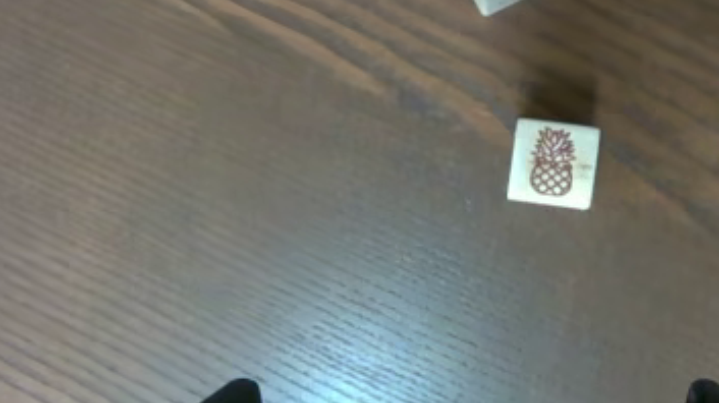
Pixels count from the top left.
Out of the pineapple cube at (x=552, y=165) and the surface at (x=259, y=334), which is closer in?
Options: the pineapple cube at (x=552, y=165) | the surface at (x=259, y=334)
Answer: the pineapple cube at (x=552, y=165)
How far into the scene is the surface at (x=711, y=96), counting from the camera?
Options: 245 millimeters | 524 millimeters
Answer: 245 millimeters
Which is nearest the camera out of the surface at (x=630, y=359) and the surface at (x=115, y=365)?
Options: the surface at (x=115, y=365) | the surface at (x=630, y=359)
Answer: the surface at (x=630, y=359)
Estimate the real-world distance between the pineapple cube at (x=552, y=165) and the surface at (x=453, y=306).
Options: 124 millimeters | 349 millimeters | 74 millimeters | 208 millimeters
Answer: 74 millimeters
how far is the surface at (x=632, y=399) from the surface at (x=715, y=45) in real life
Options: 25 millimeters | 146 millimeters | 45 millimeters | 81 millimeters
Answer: 146 millimeters
